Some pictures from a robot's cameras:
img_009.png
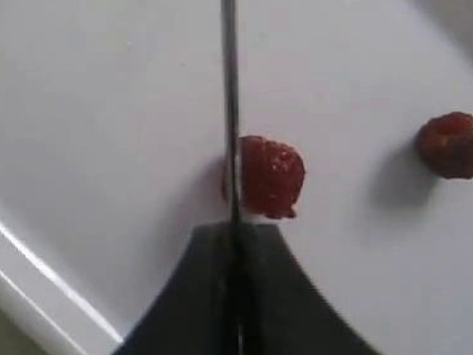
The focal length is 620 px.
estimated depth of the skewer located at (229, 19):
21.2 cm
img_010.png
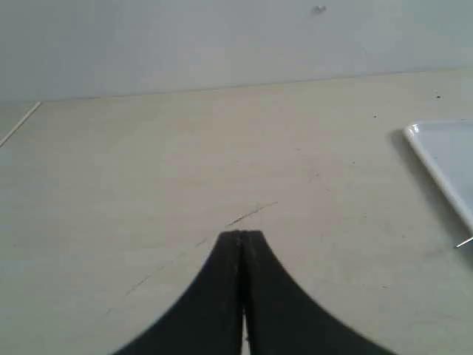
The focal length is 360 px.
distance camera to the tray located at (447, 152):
44.7 cm
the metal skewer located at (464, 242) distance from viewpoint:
33.4 cm
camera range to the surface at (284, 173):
44.1 cm
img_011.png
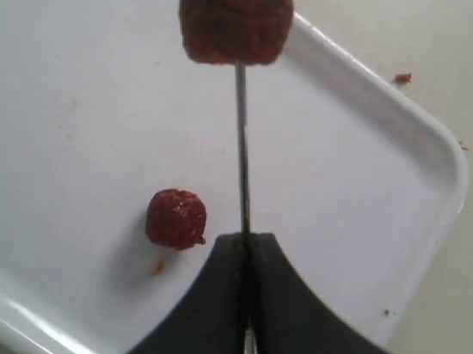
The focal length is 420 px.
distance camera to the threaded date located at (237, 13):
9.1 cm
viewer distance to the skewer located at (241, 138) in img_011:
20.7 cm
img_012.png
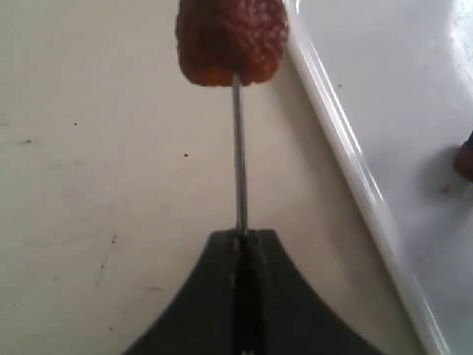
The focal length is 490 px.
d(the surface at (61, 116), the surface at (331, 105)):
14.0 cm
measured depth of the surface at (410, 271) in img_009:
22.7 cm
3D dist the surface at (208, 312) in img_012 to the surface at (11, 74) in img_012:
18.8 cm
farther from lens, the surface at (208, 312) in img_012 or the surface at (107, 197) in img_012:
the surface at (107, 197) in img_012
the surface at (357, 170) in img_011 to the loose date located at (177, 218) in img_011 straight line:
9.9 cm
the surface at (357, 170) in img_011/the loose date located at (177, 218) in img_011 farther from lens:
the surface at (357, 170) in img_011
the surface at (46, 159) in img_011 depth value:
19.1 cm
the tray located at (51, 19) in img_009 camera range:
19.6 cm
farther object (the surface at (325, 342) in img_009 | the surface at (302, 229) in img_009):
the surface at (302, 229) in img_009
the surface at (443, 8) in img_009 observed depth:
24.2 cm
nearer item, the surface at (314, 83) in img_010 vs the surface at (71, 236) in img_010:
the surface at (71, 236) in img_010
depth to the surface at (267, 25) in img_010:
60.4 cm
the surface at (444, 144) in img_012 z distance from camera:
28.9 cm
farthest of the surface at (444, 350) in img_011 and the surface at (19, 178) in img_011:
the surface at (444, 350) in img_011
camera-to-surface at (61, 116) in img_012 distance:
23.1 cm
